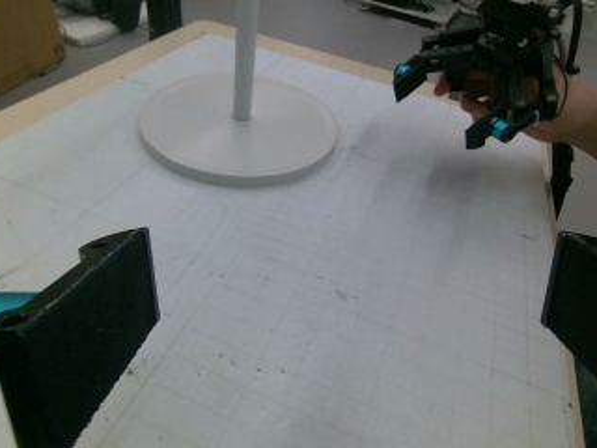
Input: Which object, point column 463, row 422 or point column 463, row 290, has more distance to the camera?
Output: point column 463, row 290
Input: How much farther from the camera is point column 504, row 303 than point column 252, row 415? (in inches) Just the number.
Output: 3.4
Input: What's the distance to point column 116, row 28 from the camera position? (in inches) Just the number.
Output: 80.7
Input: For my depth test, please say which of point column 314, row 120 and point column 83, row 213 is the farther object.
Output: point column 314, row 120
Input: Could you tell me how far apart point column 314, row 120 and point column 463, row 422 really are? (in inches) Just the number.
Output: 13.0
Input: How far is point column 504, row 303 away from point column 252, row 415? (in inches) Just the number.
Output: 8.3
